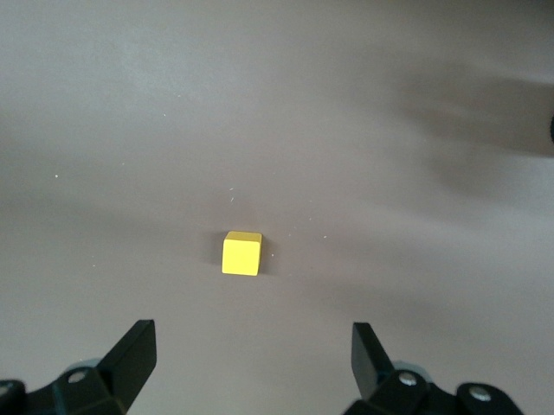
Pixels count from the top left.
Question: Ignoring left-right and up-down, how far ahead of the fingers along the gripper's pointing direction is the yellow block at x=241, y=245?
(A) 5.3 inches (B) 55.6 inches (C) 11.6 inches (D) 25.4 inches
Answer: C

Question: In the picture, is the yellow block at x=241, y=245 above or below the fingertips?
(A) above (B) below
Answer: A

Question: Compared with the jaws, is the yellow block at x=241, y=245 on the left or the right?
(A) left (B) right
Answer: A

